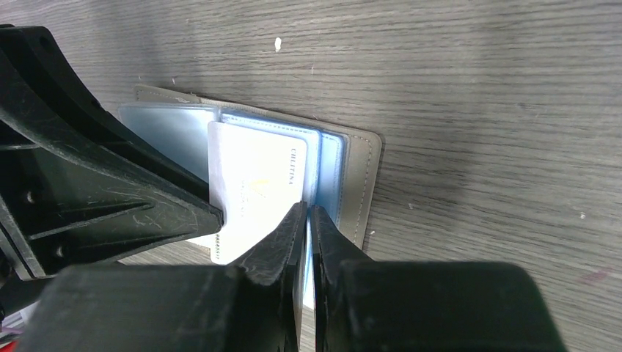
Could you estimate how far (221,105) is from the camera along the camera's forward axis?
17.2 centimetres

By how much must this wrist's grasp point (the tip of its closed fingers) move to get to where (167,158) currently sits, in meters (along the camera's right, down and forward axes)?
(-0.073, -0.027, 0.016)

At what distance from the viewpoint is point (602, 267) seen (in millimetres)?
105

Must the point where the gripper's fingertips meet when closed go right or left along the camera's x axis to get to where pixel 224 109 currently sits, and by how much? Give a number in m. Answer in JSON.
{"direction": "left", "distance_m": 0.042}

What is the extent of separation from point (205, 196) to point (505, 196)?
0.470 feet

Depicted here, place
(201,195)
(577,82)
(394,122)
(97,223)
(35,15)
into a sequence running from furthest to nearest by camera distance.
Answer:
1. (35,15)
2. (201,195)
3. (97,223)
4. (394,122)
5. (577,82)

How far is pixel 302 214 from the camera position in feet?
0.421

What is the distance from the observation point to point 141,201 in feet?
0.493

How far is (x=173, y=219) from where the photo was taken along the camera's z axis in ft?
0.521

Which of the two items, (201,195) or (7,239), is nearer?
(7,239)

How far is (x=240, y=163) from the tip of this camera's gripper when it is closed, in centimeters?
4.1

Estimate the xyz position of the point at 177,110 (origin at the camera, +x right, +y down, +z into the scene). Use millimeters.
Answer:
(-71, -35, 164)

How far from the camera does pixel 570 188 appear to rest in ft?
0.339

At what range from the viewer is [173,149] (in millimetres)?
173

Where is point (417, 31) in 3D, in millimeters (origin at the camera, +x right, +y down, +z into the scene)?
(38, -52, 113)

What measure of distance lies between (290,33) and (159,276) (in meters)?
0.129

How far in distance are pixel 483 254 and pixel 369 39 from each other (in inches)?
3.77

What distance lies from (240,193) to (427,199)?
0.294 feet

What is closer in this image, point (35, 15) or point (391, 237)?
point (391, 237)

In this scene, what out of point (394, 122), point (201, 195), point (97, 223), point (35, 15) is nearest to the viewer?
point (394, 122)

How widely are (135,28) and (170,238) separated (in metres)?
0.132

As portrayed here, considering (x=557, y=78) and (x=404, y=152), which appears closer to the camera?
(x=557, y=78)

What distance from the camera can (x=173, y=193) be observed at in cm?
15.2

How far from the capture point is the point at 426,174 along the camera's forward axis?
0.416ft

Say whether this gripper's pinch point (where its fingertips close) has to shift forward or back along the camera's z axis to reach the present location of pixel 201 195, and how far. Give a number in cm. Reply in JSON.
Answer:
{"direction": "forward", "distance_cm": 2.4}

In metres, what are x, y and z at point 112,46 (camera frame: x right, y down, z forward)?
(-0.134, -0.087, 0.210)

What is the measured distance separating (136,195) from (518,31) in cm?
16.5
